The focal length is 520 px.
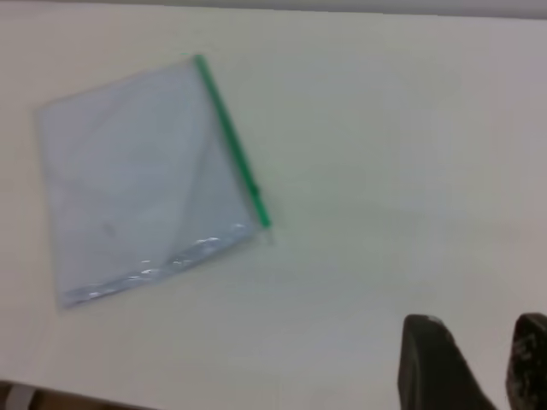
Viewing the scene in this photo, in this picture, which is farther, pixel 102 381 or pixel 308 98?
pixel 308 98

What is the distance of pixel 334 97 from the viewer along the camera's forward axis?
0.656m

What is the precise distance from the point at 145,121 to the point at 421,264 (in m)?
0.383

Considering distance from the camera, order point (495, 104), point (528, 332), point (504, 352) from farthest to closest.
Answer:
1. point (495, 104)
2. point (504, 352)
3. point (528, 332)

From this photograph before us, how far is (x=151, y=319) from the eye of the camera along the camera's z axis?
524mm

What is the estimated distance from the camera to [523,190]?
0.558 meters

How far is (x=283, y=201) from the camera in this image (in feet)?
1.911

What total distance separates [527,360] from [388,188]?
0.469 m

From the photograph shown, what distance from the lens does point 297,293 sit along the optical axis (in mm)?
523

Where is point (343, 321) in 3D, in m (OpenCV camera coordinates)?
(0.072, 0.108, 0.503)

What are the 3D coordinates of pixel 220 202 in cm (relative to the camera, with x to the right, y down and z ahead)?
(-5.6, -0.8, 59.1)

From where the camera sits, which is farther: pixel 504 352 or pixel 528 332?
pixel 504 352

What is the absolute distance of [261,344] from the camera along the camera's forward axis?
1.637ft

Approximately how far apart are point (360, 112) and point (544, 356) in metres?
0.550

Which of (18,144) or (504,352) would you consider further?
(18,144)

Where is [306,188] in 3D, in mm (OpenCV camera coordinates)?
(43, -24, 588)

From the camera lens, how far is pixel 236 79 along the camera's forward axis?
691mm

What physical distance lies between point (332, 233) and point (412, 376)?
46.0 cm

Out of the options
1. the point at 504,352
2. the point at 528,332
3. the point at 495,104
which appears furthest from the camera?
the point at 495,104

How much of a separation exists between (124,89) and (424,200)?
418 millimetres

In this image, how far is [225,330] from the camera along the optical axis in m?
0.510

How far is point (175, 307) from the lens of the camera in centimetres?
52.8

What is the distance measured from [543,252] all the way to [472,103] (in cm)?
20.3
